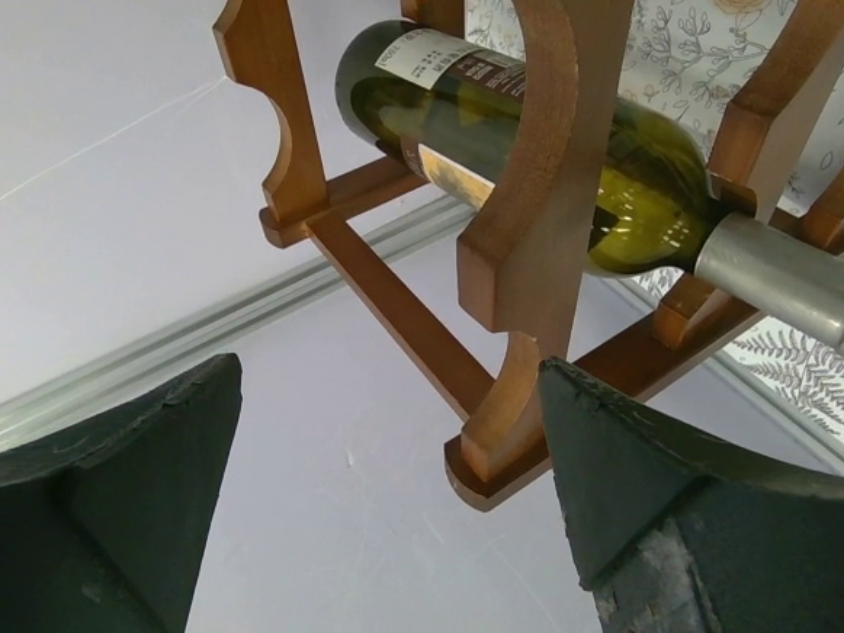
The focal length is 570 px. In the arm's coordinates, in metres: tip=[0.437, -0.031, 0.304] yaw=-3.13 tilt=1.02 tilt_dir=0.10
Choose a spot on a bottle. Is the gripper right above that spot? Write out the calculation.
Bottle: pixel (429, 96)
Spot straight below the gripper: (508, 299)
Gap right in the image: about -0.139 m
Gap up in the image: about -0.041 m, ignoring height (the point only appears above the landing spot because of the viewpoint)
Image right, in the arm's axes = (cos(yaw), sin(yaw)) = (cos(-3.13), sin(-3.13)) = (-1.000, -0.012)
Image up, in the arm's axes = (-sin(yaw), cos(yaw)) = (0.012, -1.000)
Move = gap right * image right + gap up * image up = -0.139 * (-1.000, -0.012) + (-0.041) * (0.012, -1.000) = (0.139, 0.043) m
New position = tip + move = (0.437, -0.031) + (0.139, 0.043) = (0.576, 0.012) m
Distance to move = sqrt(0.139^2 + 0.043^2) = 0.145 m
Lined up (within 0.02 m)? 0.145 >= 0.02, so no
